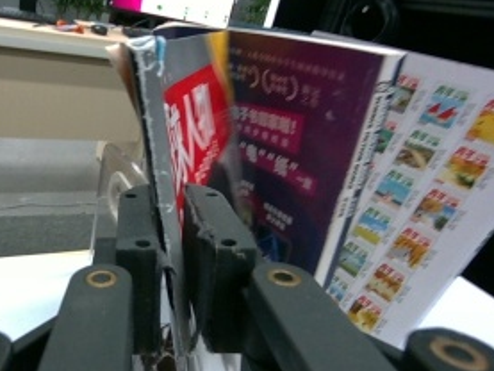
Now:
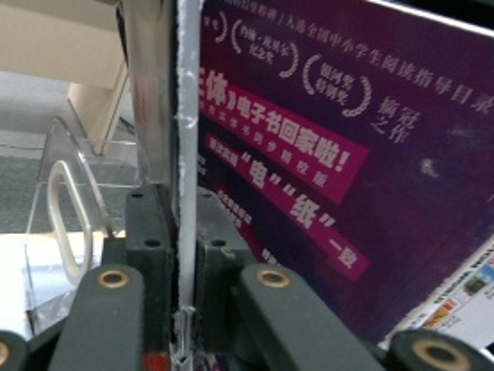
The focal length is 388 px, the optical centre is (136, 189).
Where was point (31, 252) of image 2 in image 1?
hidden
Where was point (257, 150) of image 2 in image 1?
[248, 138]
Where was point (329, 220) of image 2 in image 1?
[294, 165]
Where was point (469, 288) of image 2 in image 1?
[437, 225]
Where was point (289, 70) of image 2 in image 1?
[255, 82]
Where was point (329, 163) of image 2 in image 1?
[287, 130]
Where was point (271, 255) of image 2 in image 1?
[270, 204]
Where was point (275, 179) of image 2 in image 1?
[262, 152]
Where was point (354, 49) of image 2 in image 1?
[283, 62]
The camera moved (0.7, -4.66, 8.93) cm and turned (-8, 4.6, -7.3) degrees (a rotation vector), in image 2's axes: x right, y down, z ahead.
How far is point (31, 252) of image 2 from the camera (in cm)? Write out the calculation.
Match in image 1: hidden, so can't triangulate
Depth by eye ≈ 32.9 cm
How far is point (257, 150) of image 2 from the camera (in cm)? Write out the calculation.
Match in image 1: (248, 138)
Lens distortion: small
Without the rotation = (248, 138) rotated by (8, -4.6, 7.3) degrees = (226, 96)
Shift in y = 96 − 150 = -54 px
Pixels from centre = 96 − 189 = -93 px
Depth = (focal length × move down − pixels from centre × move ahead) ÷ shift = (388 × (-4.66) − (-93) × 8.93) ÷ (-54) = (-1808.08 − (-830.49)) ÷ (-54) = -977.59 ÷ (-54) = 18.1 cm
